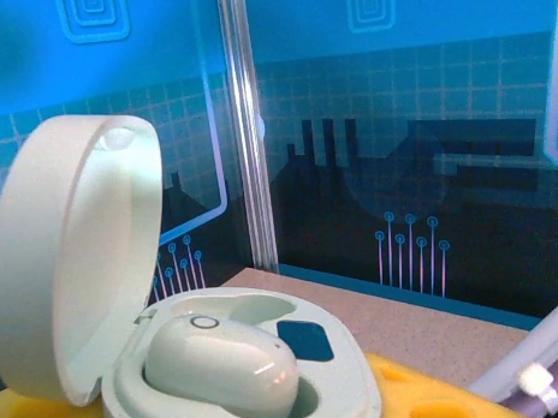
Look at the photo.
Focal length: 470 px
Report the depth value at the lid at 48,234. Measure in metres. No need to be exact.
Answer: 0.05 m
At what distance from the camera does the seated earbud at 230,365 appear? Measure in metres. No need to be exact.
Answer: 0.06 m
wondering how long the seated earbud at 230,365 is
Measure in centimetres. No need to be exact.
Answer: 2 cm
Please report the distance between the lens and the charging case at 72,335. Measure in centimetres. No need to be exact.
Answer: 7 cm
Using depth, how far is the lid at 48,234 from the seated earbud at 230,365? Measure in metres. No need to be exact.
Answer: 0.03 m
